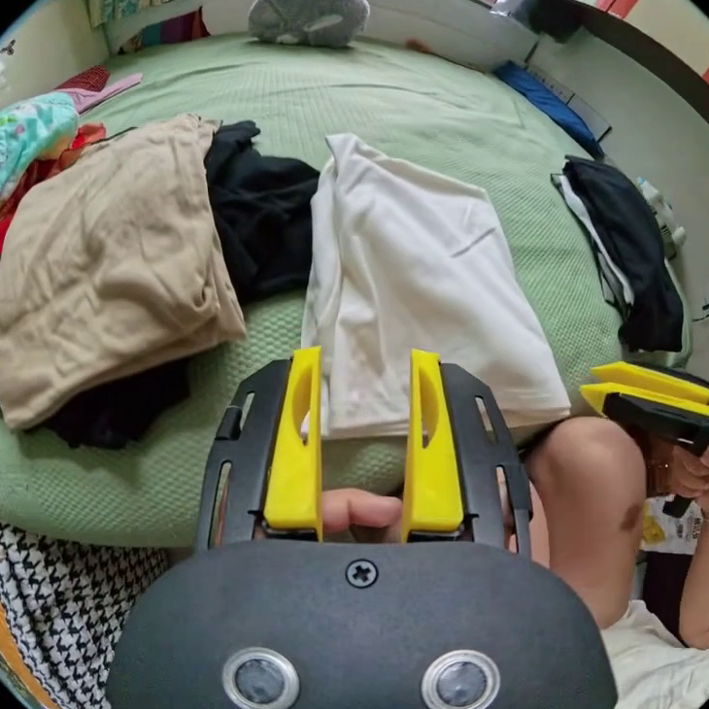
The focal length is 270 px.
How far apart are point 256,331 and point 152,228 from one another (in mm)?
143

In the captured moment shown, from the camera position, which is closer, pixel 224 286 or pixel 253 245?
pixel 224 286

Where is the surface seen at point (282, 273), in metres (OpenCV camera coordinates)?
(-0.080, -0.089, 0.289)

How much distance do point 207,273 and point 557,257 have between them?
54.5 cm

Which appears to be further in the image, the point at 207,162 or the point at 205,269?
the point at 207,162

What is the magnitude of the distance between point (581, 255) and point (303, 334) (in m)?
0.570

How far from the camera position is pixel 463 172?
434mm

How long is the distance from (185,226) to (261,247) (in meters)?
0.095

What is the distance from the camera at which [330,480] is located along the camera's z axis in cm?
24.3

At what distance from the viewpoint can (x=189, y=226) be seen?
194mm

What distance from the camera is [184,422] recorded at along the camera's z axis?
9.24 inches

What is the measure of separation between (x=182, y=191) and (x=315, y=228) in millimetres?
142

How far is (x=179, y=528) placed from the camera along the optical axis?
0.725 ft

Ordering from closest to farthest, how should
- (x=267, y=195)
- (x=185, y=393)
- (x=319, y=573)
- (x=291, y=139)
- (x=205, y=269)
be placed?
(x=319, y=573) < (x=205, y=269) < (x=185, y=393) < (x=267, y=195) < (x=291, y=139)

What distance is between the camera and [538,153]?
1.883ft

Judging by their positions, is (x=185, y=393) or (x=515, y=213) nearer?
(x=185, y=393)

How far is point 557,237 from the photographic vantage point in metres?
0.423

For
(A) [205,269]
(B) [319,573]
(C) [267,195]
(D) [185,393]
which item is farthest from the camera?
(C) [267,195]

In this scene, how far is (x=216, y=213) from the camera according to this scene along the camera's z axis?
0.247 metres

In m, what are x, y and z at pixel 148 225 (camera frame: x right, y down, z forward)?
(-0.182, -0.114, 0.186)

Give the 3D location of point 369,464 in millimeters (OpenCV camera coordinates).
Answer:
(14, 108, 253)

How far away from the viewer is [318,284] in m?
0.268

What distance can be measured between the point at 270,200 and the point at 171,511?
1.184ft
